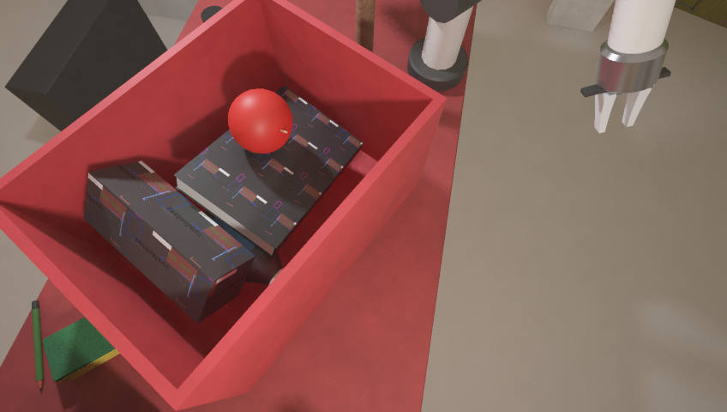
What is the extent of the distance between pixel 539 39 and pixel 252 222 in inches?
81.91

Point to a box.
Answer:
(166, 238)

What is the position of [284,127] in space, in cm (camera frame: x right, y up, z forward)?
(-9.6, 9.5, 45.8)

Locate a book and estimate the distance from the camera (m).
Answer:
[271,179], 0.485 m

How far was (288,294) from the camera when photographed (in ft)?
1.24

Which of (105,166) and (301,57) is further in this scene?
(301,57)

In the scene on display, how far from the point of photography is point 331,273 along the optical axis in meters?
0.49

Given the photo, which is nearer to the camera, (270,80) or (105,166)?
(105,166)

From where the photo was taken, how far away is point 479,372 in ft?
4.50

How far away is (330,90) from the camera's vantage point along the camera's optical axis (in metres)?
0.57

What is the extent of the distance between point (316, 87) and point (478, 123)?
1364 millimetres

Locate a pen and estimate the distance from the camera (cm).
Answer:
(38, 343), 52.4 cm

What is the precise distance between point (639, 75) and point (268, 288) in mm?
451

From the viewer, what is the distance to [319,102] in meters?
0.62

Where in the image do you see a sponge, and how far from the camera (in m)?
(76, 350), 0.497 m

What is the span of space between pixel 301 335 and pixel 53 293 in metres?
0.37

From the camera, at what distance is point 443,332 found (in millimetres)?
1422

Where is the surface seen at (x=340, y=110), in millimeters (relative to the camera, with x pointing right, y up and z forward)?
(-36, 150, 593)

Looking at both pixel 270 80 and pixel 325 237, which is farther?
pixel 270 80

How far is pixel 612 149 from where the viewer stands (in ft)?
5.71

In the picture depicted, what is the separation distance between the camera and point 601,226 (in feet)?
5.23
